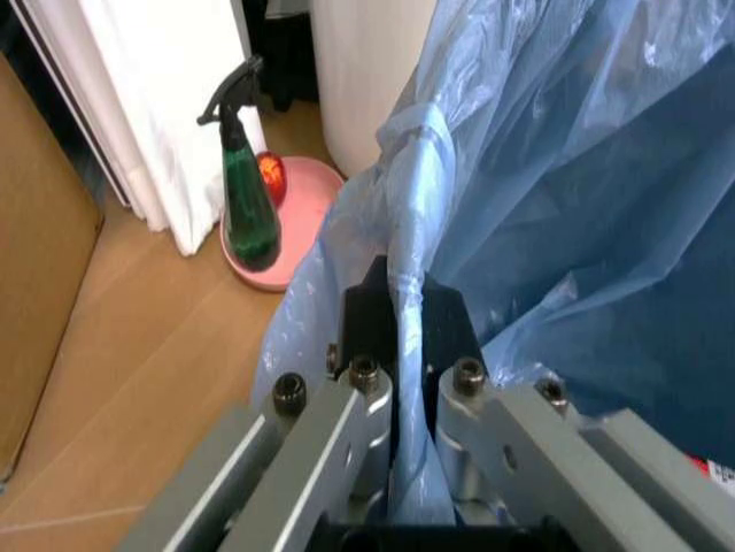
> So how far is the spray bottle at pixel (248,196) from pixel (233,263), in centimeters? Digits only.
8.7
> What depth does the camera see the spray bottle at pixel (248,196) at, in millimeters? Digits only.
507
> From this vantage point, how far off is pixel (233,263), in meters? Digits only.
0.547
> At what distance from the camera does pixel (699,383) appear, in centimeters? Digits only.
20.9
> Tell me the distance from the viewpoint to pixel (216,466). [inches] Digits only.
2.8
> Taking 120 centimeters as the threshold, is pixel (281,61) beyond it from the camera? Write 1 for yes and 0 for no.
0
